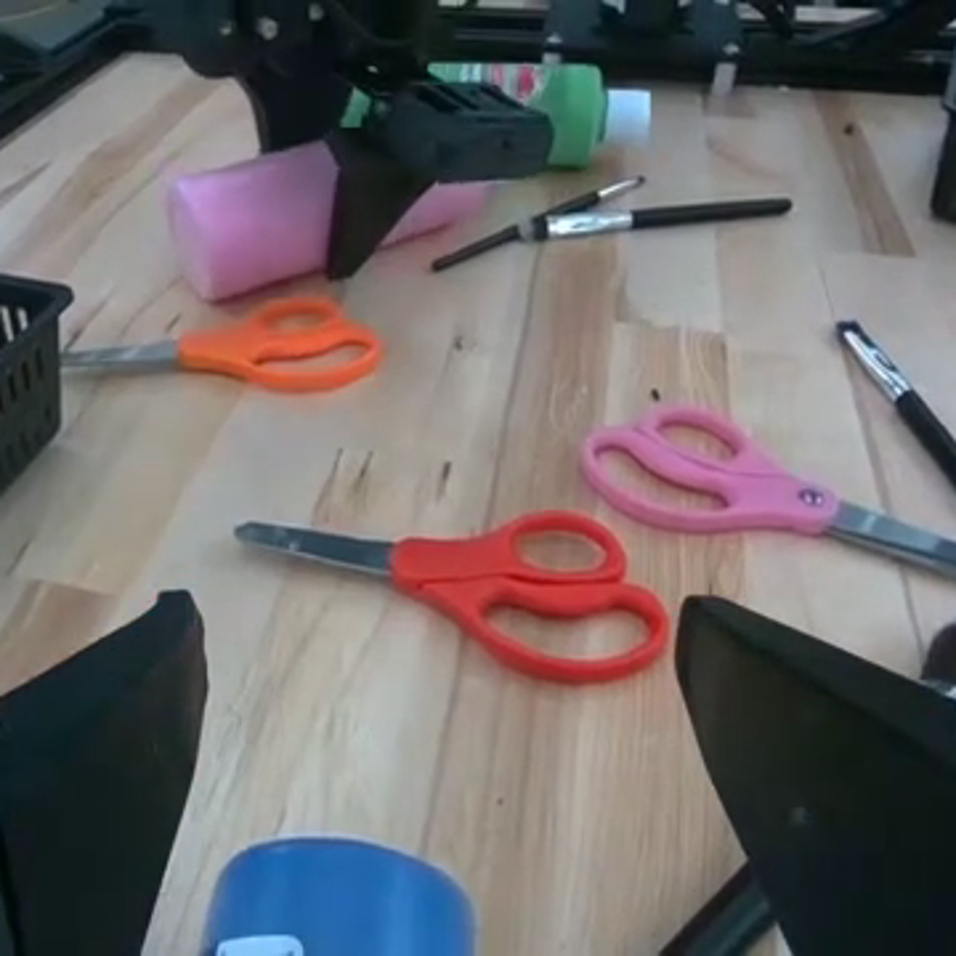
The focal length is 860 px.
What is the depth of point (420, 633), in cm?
23.8
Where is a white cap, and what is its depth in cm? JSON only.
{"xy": [630, 102], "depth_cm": 42.2}
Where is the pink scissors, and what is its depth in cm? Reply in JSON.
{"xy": [774, 503], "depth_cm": 26.4}
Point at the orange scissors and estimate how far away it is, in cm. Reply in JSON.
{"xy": [248, 349], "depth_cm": 33.0}
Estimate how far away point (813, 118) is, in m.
0.49
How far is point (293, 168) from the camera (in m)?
0.35
